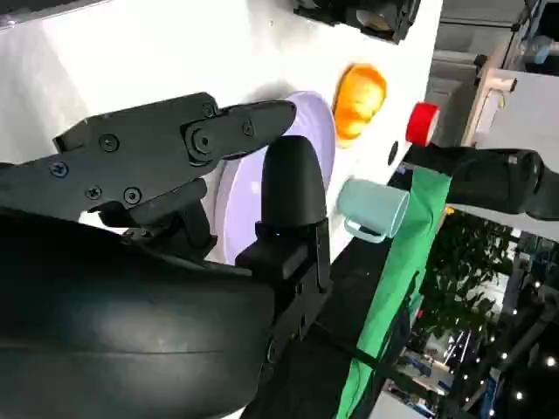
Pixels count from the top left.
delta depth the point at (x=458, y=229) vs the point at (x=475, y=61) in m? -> 1.63
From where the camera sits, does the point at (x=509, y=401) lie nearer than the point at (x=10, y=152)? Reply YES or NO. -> NO
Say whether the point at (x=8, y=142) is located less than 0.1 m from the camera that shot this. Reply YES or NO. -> NO
